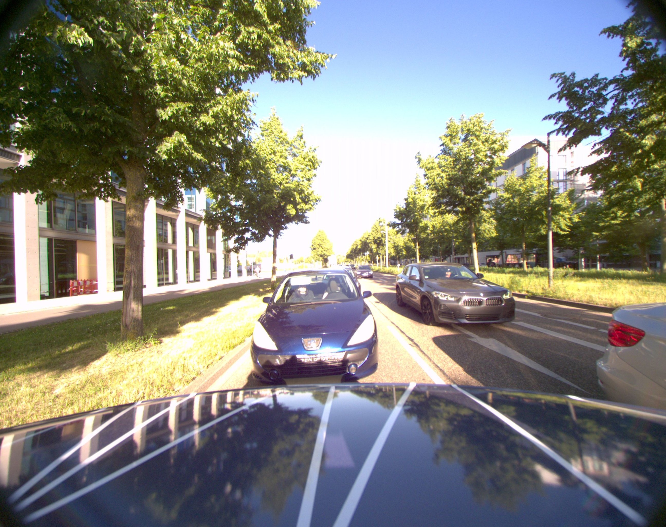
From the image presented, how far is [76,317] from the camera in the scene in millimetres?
8295

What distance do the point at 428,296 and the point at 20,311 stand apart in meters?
15.3

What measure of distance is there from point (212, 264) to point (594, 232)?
158 ft

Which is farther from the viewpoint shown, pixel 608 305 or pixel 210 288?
pixel 210 288

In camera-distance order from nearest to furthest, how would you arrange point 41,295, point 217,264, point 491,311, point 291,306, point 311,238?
point 291,306 → point 491,311 → point 41,295 → point 217,264 → point 311,238

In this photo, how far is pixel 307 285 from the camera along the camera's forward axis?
4388 mm

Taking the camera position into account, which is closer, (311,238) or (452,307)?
(452,307)

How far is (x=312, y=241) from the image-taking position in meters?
53.2

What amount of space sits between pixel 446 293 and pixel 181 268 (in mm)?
23938

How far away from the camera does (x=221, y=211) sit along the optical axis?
41.0 ft

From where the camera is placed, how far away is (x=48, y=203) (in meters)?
5.34

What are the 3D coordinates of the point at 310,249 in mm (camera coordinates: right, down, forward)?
(-5502, -3691, 53910)

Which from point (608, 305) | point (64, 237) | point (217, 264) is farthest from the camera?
point (217, 264)

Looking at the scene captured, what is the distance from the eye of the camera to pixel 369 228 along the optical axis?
54006mm

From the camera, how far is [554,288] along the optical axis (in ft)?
29.3

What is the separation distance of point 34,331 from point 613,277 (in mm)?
27608

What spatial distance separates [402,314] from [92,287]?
66.0 ft

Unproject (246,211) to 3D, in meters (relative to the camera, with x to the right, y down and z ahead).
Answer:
(-4.25, -2.63, 11.37)

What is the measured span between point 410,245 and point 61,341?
63.8 m

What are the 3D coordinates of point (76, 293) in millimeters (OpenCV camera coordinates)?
(-15994, 1714, 14497)

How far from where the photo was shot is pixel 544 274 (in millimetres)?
19665

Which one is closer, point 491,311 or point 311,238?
point 491,311

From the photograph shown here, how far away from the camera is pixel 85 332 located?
623cm
